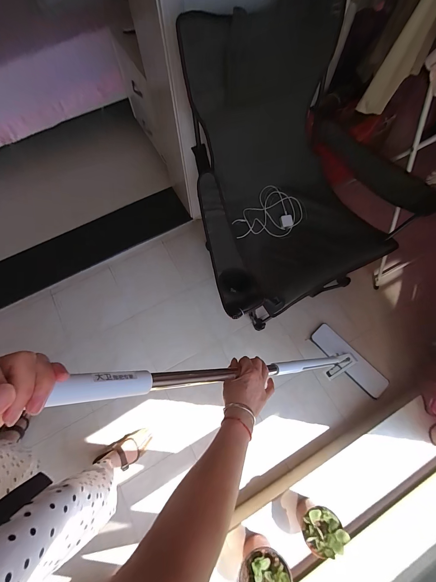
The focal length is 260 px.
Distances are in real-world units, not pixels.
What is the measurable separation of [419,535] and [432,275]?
1015mm

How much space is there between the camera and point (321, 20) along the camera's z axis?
75.6cm

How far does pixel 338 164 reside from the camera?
1.175m

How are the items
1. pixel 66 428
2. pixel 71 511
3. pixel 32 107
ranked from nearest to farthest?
pixel 71 511, pixel 66 428, pixel 32 107

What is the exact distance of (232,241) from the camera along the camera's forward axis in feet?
2.779

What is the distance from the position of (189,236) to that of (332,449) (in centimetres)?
109.7

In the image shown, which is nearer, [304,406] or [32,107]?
[304,406]

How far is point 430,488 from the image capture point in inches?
35.42

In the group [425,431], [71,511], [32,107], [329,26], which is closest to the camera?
[71,511]

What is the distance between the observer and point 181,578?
0.691 feet

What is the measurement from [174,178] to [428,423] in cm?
167.6

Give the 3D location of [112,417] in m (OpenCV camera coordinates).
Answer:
(-0.436, 0.523, 1.079)

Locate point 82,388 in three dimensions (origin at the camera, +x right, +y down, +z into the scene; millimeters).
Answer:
(-139, 100, 265)

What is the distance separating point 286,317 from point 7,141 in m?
1.670

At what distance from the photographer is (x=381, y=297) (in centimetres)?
127.0

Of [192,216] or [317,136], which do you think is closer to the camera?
[317,136]

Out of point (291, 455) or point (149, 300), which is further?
point (149, 300)

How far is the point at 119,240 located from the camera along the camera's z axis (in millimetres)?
1416

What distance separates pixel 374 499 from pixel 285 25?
4.789 feet

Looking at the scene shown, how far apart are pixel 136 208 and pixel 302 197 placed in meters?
0.873

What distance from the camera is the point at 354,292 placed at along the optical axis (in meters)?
1.282

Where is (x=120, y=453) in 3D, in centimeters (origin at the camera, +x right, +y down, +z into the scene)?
(-36.8, 60.9, 97.7)

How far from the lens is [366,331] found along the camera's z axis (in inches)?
48.20
